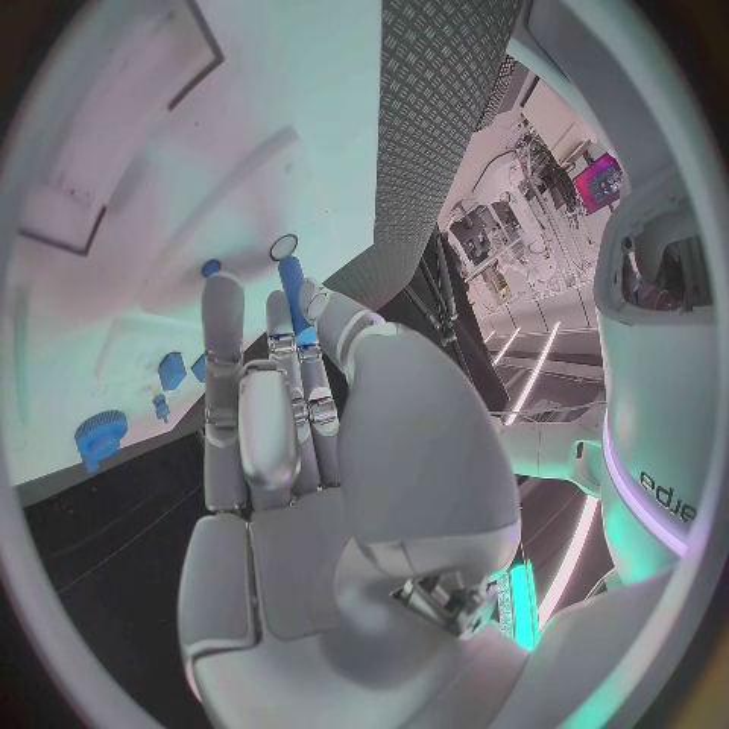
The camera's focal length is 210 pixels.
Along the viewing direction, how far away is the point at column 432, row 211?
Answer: 23.4 centimetres
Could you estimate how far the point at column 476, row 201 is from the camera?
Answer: 201.7 centimetres
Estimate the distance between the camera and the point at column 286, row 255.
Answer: 14.0 centimetres
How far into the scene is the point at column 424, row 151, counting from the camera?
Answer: 12.8 centimetres
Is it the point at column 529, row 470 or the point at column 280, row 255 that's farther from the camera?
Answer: the point at column 529, row 470
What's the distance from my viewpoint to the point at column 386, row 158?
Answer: 11.9 centimetres
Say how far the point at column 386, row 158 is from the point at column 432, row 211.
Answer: 14.5 centimetres
